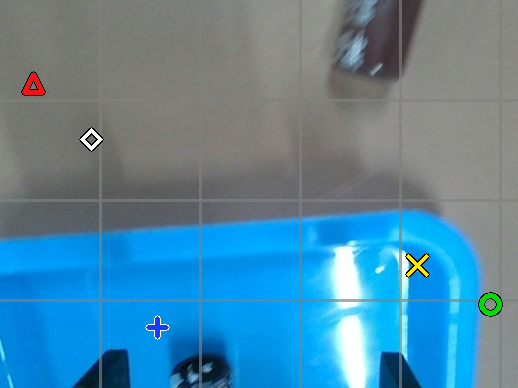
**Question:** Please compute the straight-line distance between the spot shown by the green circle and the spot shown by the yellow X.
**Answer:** Approximately 5.3 cm.

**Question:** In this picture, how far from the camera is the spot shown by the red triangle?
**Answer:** Approximately 19.9 cm.

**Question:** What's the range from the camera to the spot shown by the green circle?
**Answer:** Approximately 21.5 cm.

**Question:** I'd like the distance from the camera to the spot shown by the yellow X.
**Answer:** Approximately 20.1 cm.

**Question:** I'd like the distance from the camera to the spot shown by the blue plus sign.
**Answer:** Approximately 22.1 cm.

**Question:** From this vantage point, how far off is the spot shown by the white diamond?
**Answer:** Approximately 20.4 cm.

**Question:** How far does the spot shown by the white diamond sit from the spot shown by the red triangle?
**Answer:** Approximately 3.5 cm.

